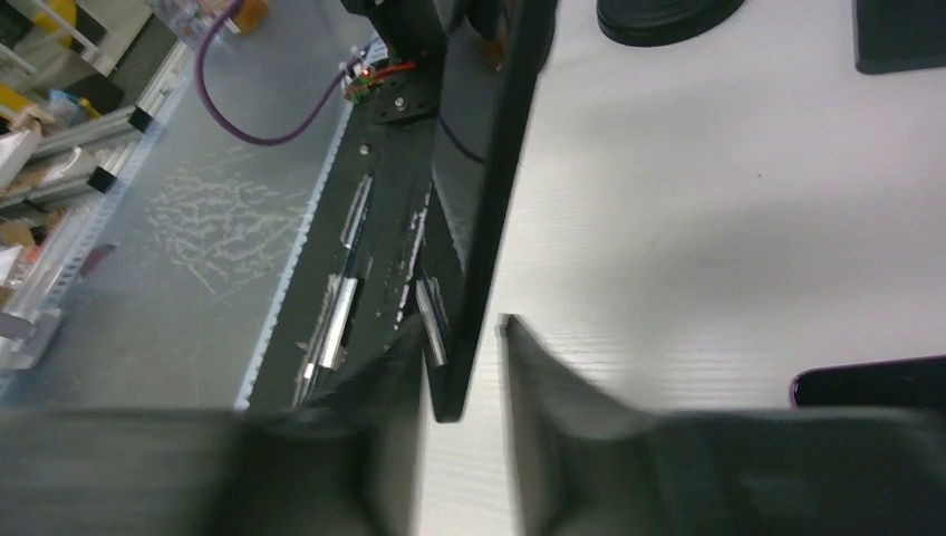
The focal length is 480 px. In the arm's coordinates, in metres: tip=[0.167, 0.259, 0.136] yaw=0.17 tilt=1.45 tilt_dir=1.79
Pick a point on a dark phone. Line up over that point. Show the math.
Dark phone: at (888, 384)
Where the gripper would land: (465, 323)
Gap right in the image ≈ 0.140 m
Gap up in the image ≈ -0.001 m
Image right, in the arm's axes = (cos(yaw), sin(yaw)) = (cos(0.17), sin(0.17)) = (0.986, 0.169)
Image up, in the arm's axes = (-sin(yaw), cos(yaw)) = (-0.169, 0.986)
Move = gap right × image right + gap up × image up = 0.140 × (0.986, 0.169) + (-0.001) × (-0.169, 0.986) = (0.138, 0.023) m
Goal = tip + move = (0.167, 0.259) + (0.138, 0.023) = (0.305, 0.282) m
Distance to move = √(0.138² + 0.023²) = 0.140 m
Lined up already (within 0.02 m)? 0.140 ≥ 0.02, so no
